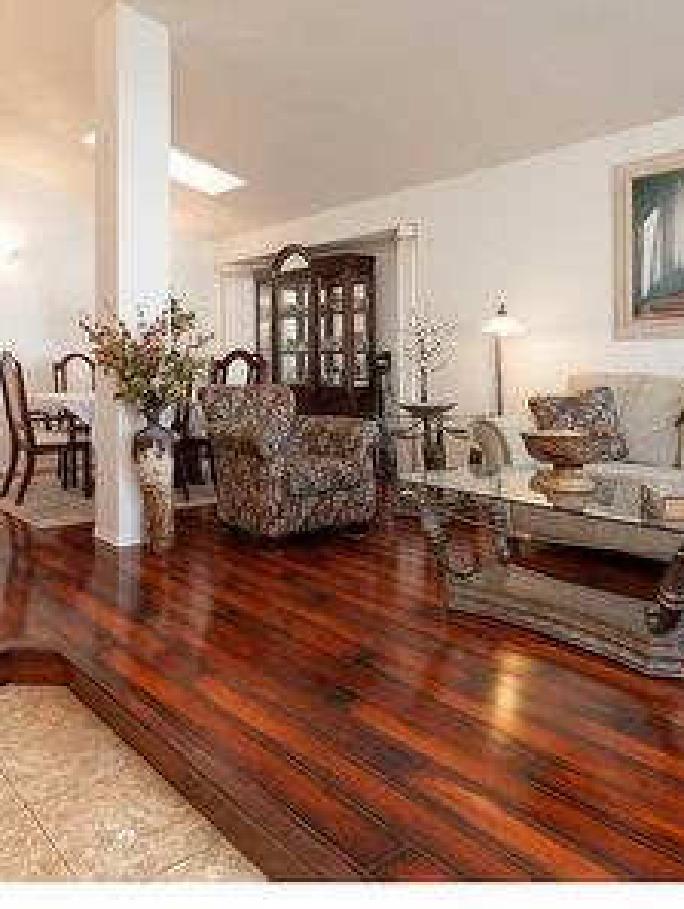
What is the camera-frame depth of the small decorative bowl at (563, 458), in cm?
264.8
